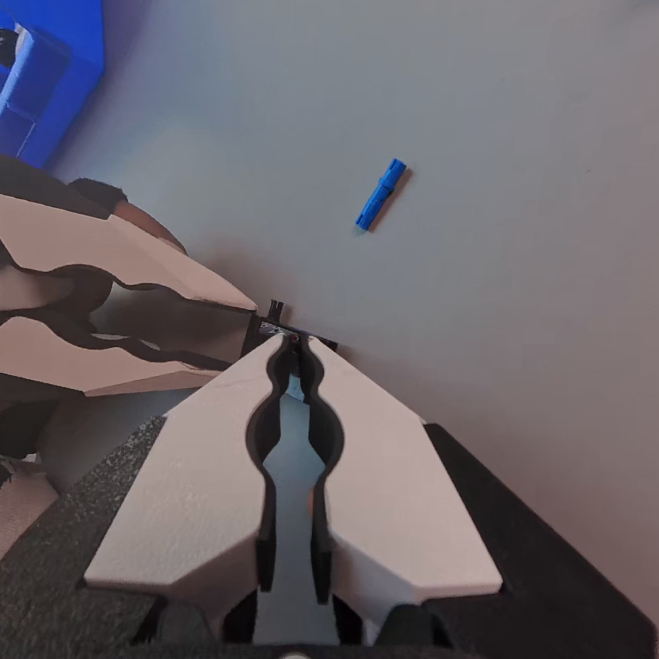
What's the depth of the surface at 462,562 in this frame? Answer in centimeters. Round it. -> 6cm.
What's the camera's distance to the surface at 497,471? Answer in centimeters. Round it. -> 12cm.
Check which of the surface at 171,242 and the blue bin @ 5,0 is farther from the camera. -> The blue bin @ 5,0.
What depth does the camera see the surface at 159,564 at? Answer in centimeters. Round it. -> 6cm.
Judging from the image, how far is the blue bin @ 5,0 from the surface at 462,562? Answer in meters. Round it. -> 0.39m.
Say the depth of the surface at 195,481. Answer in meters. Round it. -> 0.08m.
